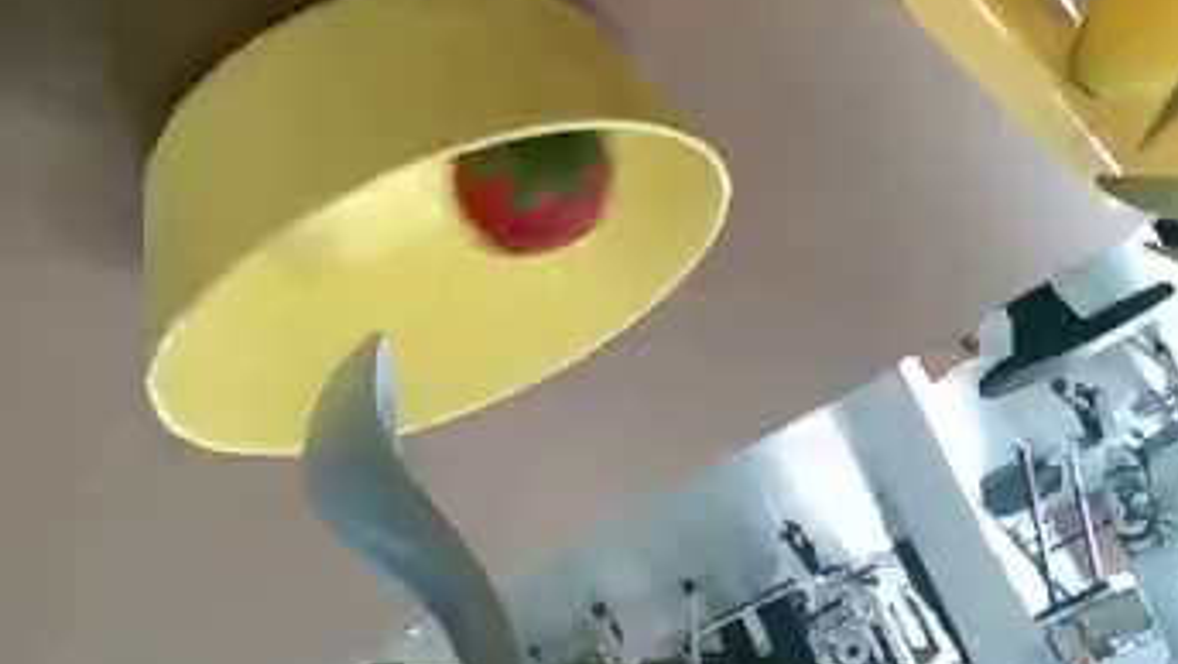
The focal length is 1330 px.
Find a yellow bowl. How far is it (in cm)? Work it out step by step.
Position in the image: (316, 145)
Edges: (148, 314), (655, 97)
Size in pixels = √((655 - 148)² + (314 - 97)²) = 551 px
Real size ≈ 9.6 cm
Distance from the camera = focal length × real size / size in pixels = 1330 × 9.6 / 551 = 23.2 cm
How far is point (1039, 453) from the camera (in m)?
5.548
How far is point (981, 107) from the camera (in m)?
0.399
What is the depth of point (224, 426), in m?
0.271
